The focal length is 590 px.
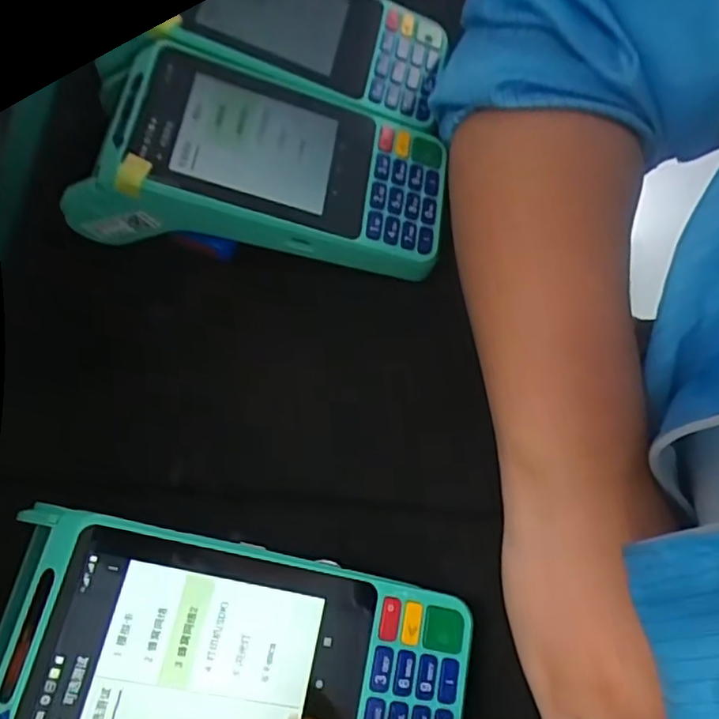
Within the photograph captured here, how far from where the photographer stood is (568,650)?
20.6 cm

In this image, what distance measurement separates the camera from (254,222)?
0.25m

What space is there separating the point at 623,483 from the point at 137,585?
168 mm

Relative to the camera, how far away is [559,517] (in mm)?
215

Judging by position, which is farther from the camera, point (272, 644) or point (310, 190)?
point (310, 190)

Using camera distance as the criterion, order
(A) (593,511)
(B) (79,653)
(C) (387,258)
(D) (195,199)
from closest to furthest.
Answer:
(B) (79,653) < (A) (593,511) < (D) (195,199) < (C) (387,258)

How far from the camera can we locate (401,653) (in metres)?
0.20

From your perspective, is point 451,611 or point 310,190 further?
point 310,190

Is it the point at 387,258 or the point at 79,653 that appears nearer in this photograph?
the point at 79,653

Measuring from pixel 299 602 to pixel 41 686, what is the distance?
7.8 cm

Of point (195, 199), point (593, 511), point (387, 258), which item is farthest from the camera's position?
point (387, 258)

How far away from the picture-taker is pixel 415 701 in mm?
201

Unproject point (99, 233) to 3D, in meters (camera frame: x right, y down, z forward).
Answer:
(-0.121, -0.059, 0.276)

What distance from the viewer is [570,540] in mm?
212

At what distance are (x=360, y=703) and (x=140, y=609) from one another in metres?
0.08

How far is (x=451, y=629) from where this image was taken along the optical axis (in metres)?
0.21

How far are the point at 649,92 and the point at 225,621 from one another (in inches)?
9.87

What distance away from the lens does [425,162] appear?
28.8 cm

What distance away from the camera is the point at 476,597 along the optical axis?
238mm

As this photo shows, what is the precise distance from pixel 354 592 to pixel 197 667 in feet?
0.18

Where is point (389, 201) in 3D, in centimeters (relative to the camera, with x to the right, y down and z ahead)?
(1.4, -7.3, 27.4)

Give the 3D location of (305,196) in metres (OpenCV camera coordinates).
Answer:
(-0.024, -0.072, 0.259)

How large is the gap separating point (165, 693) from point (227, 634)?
0.02 metres
